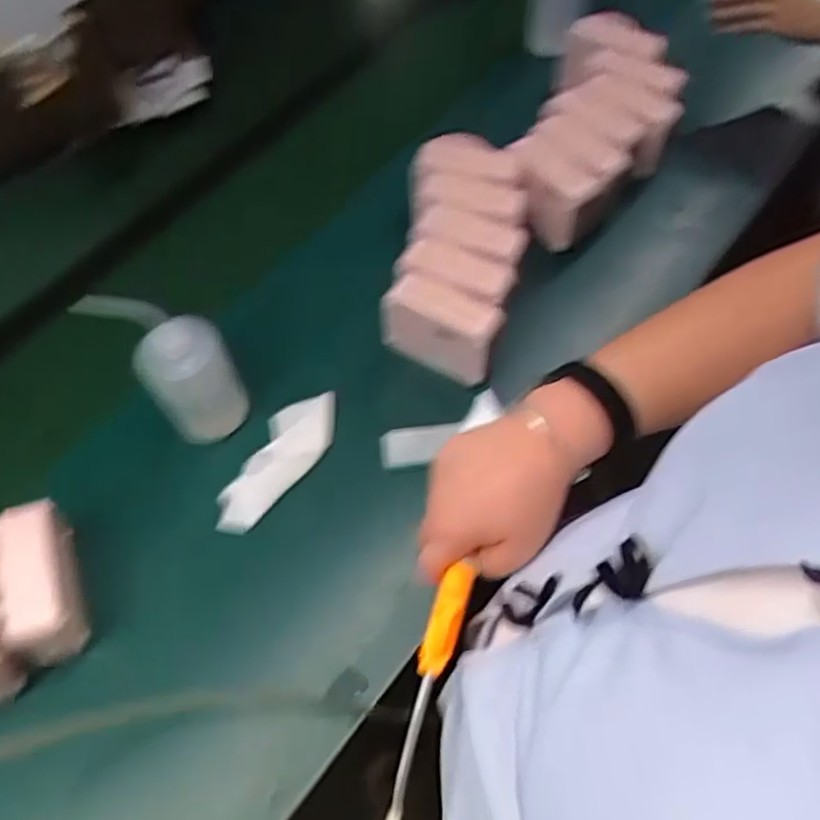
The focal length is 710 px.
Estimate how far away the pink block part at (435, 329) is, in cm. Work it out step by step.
Edge pixels: (380, 304), (489, 351)
Physical size ~ 13.7 cm
Apparent size = sqrt((489 - 380)**2 + (351 - 304)**2) = 119 px
Distance from the camera = focal length * physical size / apparent size = 710 * 13.7 / 119 = 81.7 cm
